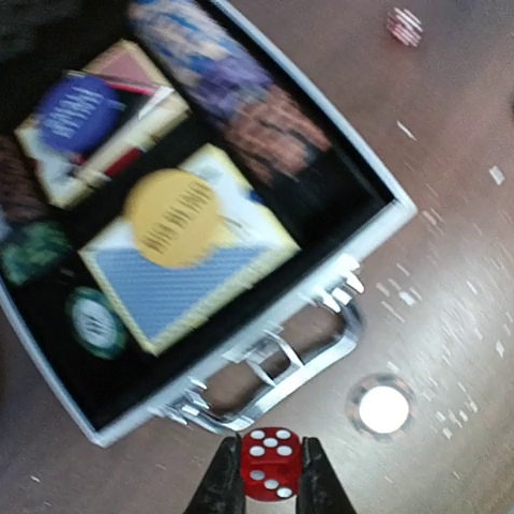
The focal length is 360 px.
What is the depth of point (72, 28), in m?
0.16
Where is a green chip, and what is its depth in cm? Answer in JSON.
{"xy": [97, 326], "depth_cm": 17.8}
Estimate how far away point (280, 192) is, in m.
0.18
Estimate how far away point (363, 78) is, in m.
0.20
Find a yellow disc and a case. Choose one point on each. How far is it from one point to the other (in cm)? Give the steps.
Yellow disc: pixel (170, 208), depth ≈ 16.8 cm
Case: pixel (347, 203), depth ≈ 17.2 cm
Offset across the image ≈ 8.6 cm
Depth offset = 17.2 - 16.8 = 0.4 cm
Straight-line distance = √(offset across the image² + depth offset²) = √(8.6² + 0.4²) = 8.6 cm
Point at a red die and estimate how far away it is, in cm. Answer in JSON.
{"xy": [271, 450], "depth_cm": 8.5}
